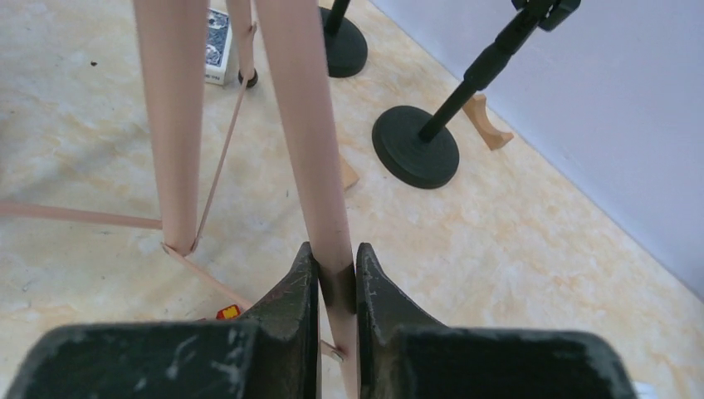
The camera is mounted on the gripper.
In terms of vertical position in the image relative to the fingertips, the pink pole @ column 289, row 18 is further up.
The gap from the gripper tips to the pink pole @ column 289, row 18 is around 0.096m.
